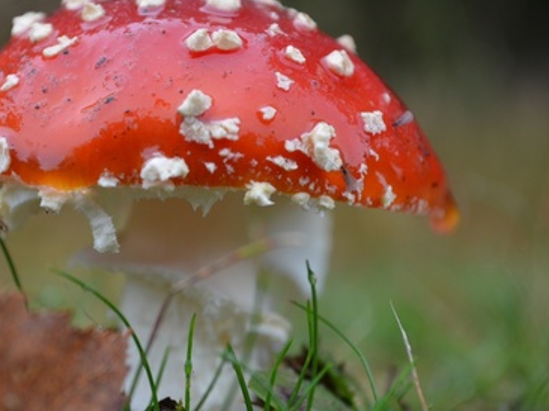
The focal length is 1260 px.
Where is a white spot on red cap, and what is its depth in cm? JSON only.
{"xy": [202, 127], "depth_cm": 22.9}
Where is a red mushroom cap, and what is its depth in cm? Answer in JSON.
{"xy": [188, 104], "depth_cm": 23.0}
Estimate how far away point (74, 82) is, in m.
0.24
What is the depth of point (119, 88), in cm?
23.6
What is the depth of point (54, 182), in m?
0.23
